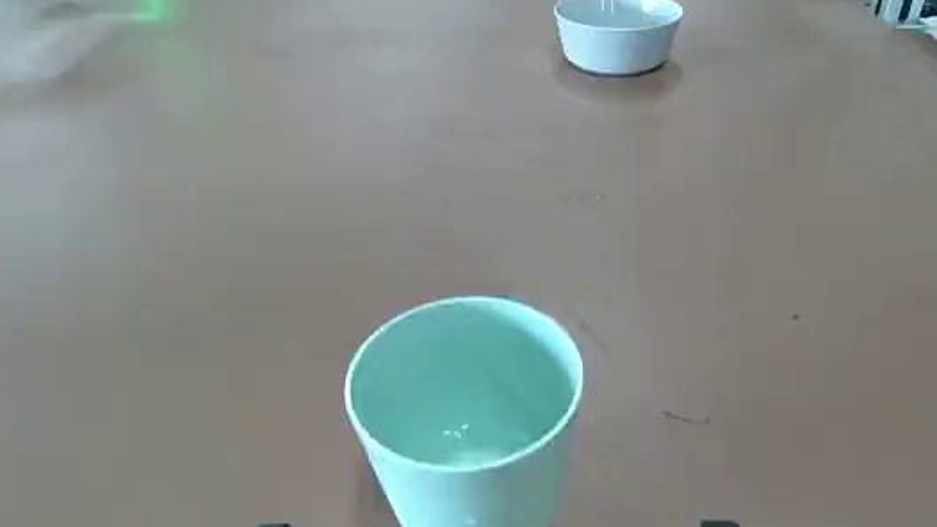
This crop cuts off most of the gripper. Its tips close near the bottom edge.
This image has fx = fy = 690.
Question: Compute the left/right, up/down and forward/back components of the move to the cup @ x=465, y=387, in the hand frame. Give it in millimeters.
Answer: 22 mm left; 1 mm up; 117 mm forward

